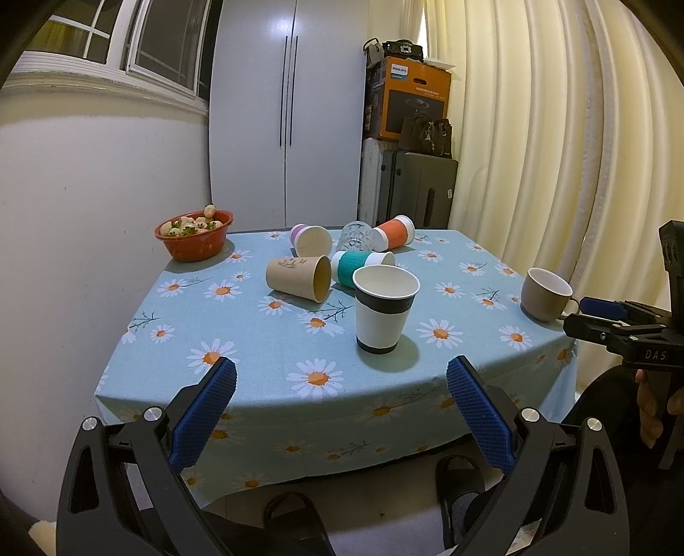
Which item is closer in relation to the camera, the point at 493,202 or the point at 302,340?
the point at 302,340

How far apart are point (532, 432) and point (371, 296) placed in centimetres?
21.9

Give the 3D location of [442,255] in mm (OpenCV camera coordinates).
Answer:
(233, -72, 591)

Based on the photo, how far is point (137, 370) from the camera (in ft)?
0.800

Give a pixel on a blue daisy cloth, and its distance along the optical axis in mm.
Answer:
[265, 341], 320 mm

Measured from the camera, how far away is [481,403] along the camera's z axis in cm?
7.5

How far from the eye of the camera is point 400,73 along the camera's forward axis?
1.114 m

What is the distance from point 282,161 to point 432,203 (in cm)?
96.3

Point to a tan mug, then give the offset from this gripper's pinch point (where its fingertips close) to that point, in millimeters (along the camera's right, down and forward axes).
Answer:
(545, 294), offset (336, -20, 216)

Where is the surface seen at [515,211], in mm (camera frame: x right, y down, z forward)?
(767, -335, 965)

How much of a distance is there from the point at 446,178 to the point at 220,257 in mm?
1244

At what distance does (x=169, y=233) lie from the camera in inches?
17.25

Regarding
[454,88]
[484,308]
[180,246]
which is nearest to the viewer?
[484,308]

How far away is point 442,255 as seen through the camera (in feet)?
1.956

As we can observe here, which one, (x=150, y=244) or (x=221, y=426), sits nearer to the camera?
(x=221, y=426)

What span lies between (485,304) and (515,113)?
1.049m

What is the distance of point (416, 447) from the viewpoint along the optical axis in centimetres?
38.6

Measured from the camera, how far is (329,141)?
1525 millimetres

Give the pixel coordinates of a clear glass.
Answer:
[354, 236]

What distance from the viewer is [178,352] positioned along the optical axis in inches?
11.12
